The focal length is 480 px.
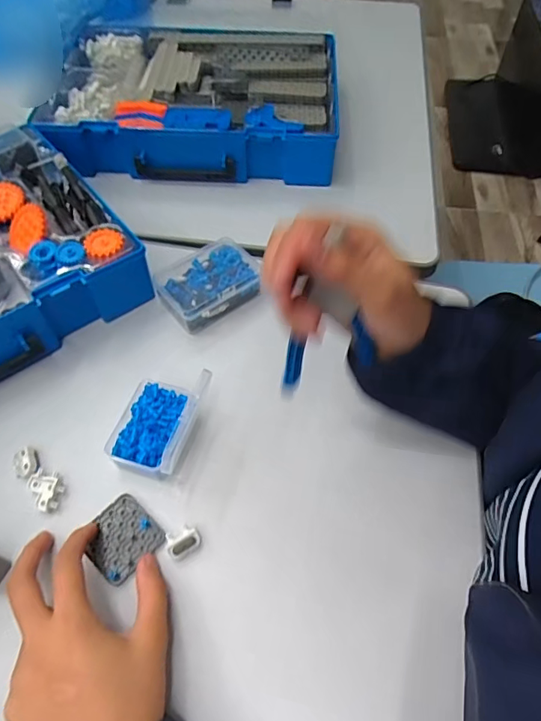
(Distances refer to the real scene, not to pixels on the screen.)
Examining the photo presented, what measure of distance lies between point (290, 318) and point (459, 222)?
1.385 meters

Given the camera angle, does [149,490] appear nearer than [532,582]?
No

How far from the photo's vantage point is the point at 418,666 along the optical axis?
31.2cm

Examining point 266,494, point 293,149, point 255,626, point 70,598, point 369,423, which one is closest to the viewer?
point 70,598

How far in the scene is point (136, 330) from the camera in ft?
1.549

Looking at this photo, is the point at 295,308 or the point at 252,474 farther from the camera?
the point at 252,474

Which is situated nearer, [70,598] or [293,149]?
[70,598]

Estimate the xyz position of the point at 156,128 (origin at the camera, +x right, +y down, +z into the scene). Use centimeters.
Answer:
(-13.3, -27.0, 55.9)

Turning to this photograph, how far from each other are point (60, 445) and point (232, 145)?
377 mm

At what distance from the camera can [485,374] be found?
12.83 inches

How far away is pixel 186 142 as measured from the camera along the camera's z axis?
1.823ft

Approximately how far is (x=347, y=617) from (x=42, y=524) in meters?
0.236

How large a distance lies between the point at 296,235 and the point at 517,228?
1448 mm

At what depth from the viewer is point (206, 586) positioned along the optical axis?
34.3cm

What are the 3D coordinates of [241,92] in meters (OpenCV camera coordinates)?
(-0.038, -0.354, 0.633)

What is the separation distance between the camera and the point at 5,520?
370mm

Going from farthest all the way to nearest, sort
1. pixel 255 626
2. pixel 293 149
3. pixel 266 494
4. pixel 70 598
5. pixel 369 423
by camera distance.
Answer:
1. pixel 293 149
2. pixel 369 423
3. pixel 266 494
4. pixel 255 626
5. pixel 70 598

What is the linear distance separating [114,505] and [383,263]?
0.876 feet

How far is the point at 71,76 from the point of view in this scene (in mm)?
636

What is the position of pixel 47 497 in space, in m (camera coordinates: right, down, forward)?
(-0.173, 0.107, 0.373)

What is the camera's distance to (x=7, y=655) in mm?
336

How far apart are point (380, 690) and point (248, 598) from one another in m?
0.101

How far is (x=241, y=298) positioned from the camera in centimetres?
47.4
